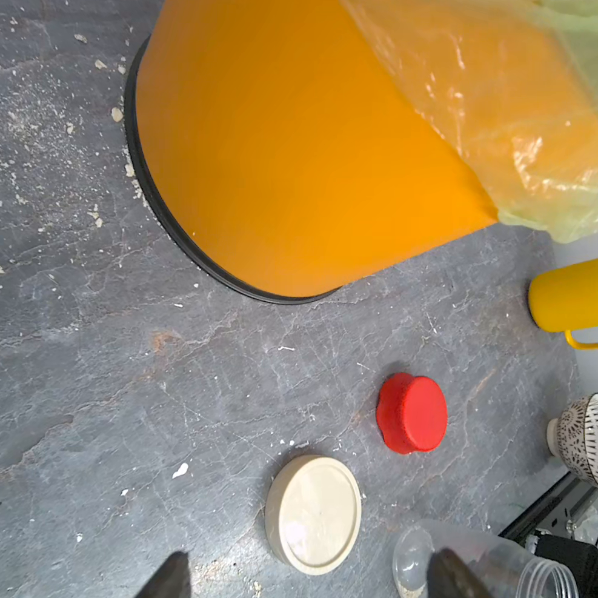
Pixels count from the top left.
What depth does the camera see the red cap at (cm)?

36.8 cm

tool tip to the beige lid, distance please
(Unit: cm)

22.4 cm

In which direction and by how much should the end effector translate sideways to align with the red cap (cm)?

9.3 cm right

